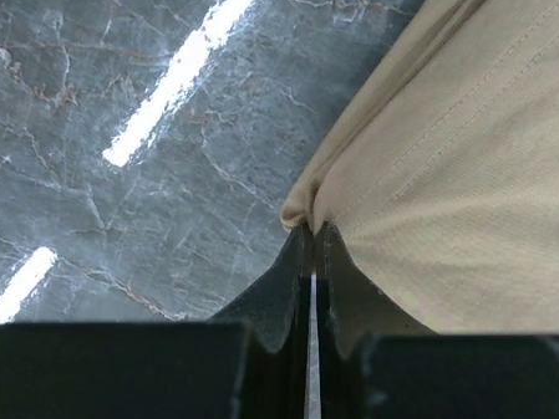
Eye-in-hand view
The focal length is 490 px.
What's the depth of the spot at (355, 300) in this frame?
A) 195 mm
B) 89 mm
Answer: B)
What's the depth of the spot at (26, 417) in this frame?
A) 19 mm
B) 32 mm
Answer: B)
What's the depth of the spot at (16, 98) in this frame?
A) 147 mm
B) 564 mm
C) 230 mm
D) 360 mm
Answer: A)
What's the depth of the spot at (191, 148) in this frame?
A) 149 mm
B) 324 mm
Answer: A)
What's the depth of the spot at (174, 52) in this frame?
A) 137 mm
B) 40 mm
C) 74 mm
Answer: A)
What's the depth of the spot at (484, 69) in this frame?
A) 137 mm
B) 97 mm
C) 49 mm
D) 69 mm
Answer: A)
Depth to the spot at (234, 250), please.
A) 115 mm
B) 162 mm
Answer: B)
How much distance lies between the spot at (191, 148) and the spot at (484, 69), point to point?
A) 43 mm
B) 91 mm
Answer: B)
